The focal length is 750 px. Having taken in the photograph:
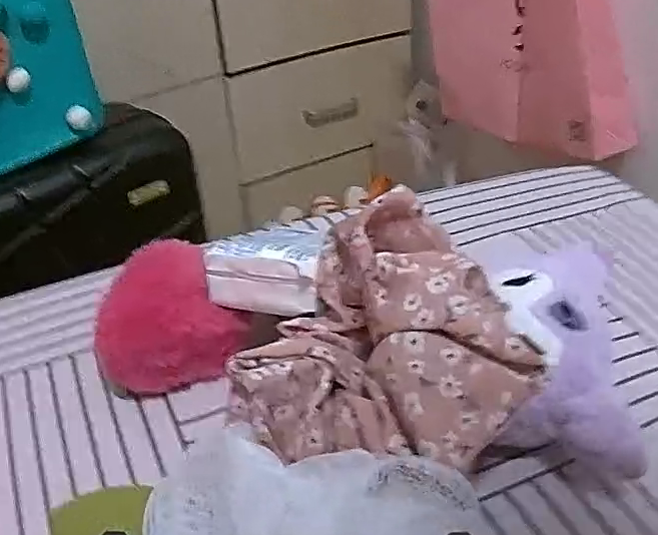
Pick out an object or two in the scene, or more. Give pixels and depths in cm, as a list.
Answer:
- floral cloth [402, 347]: 19.5 cm
- purple plush [582, 377]: 22.0 cm

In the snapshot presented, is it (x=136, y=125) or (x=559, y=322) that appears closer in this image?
(x=559, y=322)

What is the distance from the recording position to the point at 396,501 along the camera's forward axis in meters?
0.147

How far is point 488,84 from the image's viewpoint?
0.971 meters

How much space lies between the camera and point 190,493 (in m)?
0.142

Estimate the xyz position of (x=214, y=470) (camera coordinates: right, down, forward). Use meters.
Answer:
(-0.023, 0.040, 0.145)

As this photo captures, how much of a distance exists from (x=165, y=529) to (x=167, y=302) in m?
0.130

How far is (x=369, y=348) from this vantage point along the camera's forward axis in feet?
0.762

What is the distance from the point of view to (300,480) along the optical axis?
0.144 m

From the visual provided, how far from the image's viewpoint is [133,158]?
83.4 centimetres

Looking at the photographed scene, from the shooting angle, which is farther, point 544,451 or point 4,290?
point 4,290

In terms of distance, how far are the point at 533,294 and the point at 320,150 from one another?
3.345 ft

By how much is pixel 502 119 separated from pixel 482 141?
5.61 inches

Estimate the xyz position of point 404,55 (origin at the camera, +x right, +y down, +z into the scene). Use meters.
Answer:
(0.130, -0.365, 1.246)

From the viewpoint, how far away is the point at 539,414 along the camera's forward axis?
0.216 m

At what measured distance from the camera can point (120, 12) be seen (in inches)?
37.87

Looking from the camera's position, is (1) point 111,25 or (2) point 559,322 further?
(1) point 111,25

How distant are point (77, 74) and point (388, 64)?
601 millimetres
